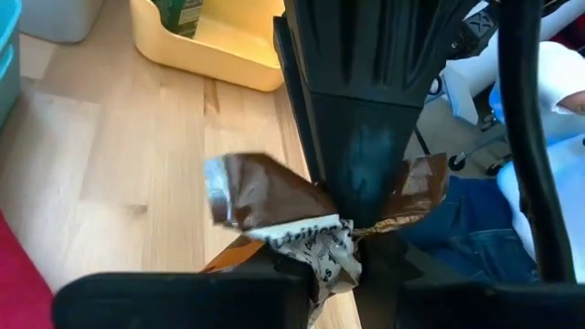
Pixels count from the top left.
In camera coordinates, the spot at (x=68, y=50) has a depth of 28.7 centimetres.
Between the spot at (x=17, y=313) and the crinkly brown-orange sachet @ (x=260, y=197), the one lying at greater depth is the spot at (x=17, y=313).
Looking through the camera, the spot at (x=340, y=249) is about 8.1 centimetres away.
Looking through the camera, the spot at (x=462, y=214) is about 70.2 centimetres away.
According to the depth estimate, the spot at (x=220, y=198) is 7.6 centimetres from the camera.
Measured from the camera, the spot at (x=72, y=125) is 25.1 centimetres away.
